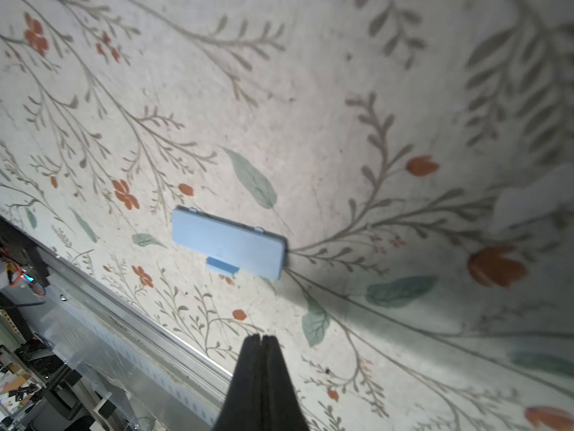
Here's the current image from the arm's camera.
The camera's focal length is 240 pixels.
What's the 3D distance the spot at (227,242) to point (271,35) (inches)? Roughly is fine. -> The segment joining the spot at (227,242) and point (271,35) has a length of 3 inches.
How much distance separates the camera from the spot at (227,242) (inches)? Roughly is fine. -> The range from the camera to the spot at (227,242) is 4 inches.
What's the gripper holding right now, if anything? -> Nothing
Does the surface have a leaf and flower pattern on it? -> Yes, leaves and flowers
I need to know if point (58,152) is closer than 10 inches to the camera. (yes/no) -> yes
Camera-to-point (485,366) range (inches)? Roughly is fine. -> Along the camera's viewing axis, point (485,366) is 4 inches out.
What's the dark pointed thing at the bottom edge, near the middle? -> The gripper's tip
